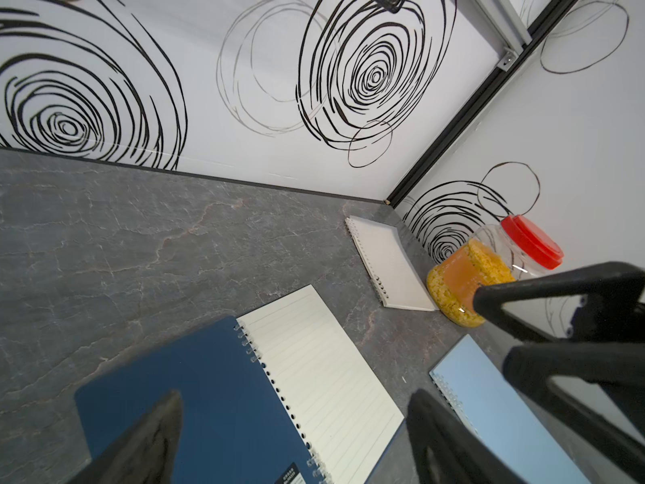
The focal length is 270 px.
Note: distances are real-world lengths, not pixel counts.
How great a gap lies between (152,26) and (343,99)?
32.6 cm

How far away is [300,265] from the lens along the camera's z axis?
0.439m

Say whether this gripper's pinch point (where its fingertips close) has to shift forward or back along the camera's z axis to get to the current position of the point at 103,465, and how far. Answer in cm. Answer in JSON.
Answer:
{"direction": "back", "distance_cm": 3.7}

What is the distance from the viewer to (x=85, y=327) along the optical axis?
228 mm

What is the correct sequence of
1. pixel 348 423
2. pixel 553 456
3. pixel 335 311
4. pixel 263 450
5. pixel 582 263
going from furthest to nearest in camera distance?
pixel 582 263
pixel 553 456
pixel 335 311
pixel 348 423
pixel 263 450

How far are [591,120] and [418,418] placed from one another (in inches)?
29.15

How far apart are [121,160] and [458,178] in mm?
751

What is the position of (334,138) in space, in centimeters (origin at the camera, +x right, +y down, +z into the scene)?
(2.3, -20.7, 58.5)

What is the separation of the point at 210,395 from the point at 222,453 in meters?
0.046

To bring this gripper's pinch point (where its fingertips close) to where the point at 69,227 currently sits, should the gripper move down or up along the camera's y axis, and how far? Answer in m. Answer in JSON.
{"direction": "up", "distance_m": 0.066}

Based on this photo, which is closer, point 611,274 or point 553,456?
point 611,274

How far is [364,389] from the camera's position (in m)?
0.354

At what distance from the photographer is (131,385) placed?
22.1 centimetres

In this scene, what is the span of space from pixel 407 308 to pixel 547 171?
419mm

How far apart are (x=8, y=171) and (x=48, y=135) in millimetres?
83

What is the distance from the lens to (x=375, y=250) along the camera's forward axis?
0.584m

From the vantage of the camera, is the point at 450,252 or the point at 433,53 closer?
the point at 433,53

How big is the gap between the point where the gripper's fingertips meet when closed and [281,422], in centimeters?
21.8

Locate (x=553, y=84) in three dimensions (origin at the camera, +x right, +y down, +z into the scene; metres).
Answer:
(0.478, -0.308, 0.616)

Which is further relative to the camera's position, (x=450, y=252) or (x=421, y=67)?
(x=450, y=252)

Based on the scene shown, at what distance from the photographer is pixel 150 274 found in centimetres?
29.2

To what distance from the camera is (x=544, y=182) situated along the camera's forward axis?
0.623 meters

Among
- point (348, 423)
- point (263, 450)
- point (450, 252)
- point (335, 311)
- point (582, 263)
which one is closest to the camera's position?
point (263, 450)

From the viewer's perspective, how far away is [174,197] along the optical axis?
38.4 cm

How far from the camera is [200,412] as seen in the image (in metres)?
0.238

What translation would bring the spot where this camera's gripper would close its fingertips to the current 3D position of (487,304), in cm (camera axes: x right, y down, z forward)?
(11.2, -1.4, 8.6)

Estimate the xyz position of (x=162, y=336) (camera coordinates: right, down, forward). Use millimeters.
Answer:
(-163, 90, 260)
